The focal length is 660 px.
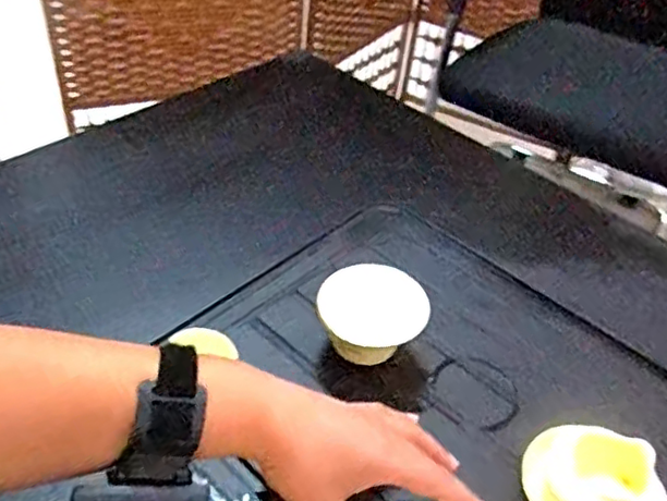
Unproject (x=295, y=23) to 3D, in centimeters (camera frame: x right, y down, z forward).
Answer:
(-7.4, -44.7, 130.5)

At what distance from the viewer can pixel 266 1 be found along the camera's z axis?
126.2cm

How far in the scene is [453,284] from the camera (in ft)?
2.139

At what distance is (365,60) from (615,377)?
1231 mm

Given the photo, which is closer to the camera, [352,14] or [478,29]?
[352,14]

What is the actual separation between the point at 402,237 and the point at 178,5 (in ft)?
2.525

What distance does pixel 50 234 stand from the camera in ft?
2.238

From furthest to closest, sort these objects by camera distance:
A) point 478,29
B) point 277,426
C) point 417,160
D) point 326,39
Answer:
point 478,29 > point 326,39 > point 417,160 > point 277,426

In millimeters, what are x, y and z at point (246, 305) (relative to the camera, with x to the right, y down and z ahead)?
(-81, 51, 617)

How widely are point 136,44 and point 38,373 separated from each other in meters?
1.043

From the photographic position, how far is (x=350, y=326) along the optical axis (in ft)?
1.748

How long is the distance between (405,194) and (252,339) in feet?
0.811

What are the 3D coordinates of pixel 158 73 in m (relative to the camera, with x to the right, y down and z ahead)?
(-0.344, -0.348, 1.303)

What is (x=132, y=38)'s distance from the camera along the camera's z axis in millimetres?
1235

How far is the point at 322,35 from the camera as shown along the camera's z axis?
138.3 centimetres

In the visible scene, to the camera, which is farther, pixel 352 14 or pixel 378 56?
pixel 378 56

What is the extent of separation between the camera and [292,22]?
4.280ft

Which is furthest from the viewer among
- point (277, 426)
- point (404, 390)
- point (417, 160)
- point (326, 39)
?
point (326, 39)

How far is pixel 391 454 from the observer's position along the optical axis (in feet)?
1.302

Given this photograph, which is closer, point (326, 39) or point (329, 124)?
point (329, 124)

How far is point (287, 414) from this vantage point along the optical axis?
375mm

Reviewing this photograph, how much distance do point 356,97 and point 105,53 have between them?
2.151 feet

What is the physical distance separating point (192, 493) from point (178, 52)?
1.085 metres
